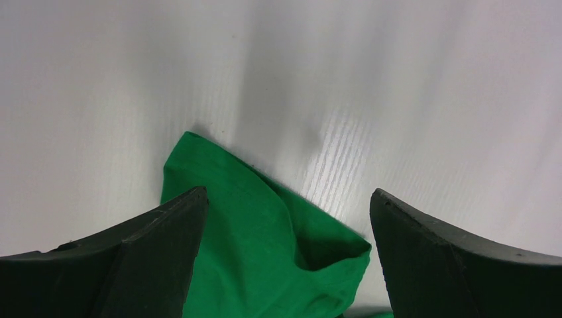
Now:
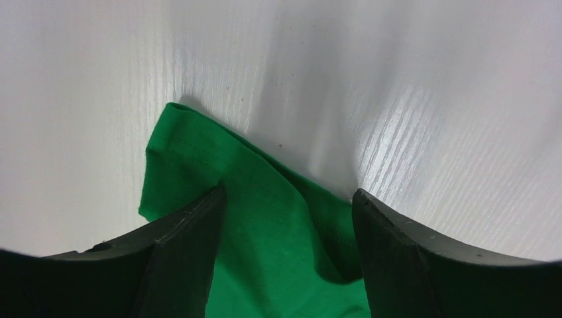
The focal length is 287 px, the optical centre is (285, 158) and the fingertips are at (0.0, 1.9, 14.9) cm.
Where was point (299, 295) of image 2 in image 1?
[274, 289]
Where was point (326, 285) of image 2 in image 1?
[298, 279]
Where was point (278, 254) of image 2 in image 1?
[262, 253]
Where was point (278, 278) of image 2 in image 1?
[260, 274]
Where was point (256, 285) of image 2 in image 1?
[241, 282]
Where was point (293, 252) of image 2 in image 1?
[274, 250]
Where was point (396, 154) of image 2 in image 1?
[338, 166]
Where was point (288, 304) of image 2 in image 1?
[267, 298]
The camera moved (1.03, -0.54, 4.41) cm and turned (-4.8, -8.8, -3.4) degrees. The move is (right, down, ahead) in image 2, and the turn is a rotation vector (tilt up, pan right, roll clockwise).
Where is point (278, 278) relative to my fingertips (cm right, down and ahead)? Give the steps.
Match in image 1: (260, 274)
Lens distortion: small
Without the rotation = (260, 274) rotated by (4.8, 8.8, 3.4) degrees = (298, 246)
Parallax in y = 246 - 278 = -32 px
Pixels from centre = 246 - 158 = 88 px
Depth = (focal length * move down - pixels from centre * move ahead) / parallax = (287 * (-0.54) - 88 * 4.41) / (-32) = (-154.98 - 388.08) / (-32) = -543.06 / (-32) = 17.0 cm
Right of the camera = (x - centre x) * depth / focal length = (278 - 285) * 17.0 / 287 = -0.4 cm
Down from the camera = (y - centre y) * depth / focal length = (278 - 158) * 17.0 / 287 = 7.1 cm
From the fingertips = (right, down, depth) - fingertips = (-0.4, 7.1, 17.0) - (0.0, 1.9, 14.9) = (-0.4, 5.2, 2.1) cm
If I closed now, would that point be between the fingertips? no
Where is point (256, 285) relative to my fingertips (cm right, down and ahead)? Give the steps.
Match in image 1: (241, 282)
Lens distortion: small
Without the rotation = (241, 282) rotated by (4.8, 8.8, 3.4) degrees = (280, 252)
Parallax in y = 252 - 285 = -33 px
Pixels from centre = 252 - 158 = 94 px
Depth = (focal length * move down - pixels from centre * move ahead) / parallax = (287 * (-0.54) - 94 * 4.41) / (-33) = (-154.98 - 414.54) / (-33) = -569.52 / (-33) = 17.3 cm
Right of the camera = (x - centre x) * depth / focal length = (256 - 285) * 17.3 / 287 = -1.7 cm
Down from the camera = (y - centre y) * depth / focal length = (285 - 158) * 17.3 / 287 = 7.7 cm
From the fingertips = (right, down, depth) - fingertips = (-1.7, 7.7, 17.3) - (0.0, 1.9, 14.9) = (-1.7, 5.8, 2.4) cm
If I closed now, would that point be between the fingertips? no
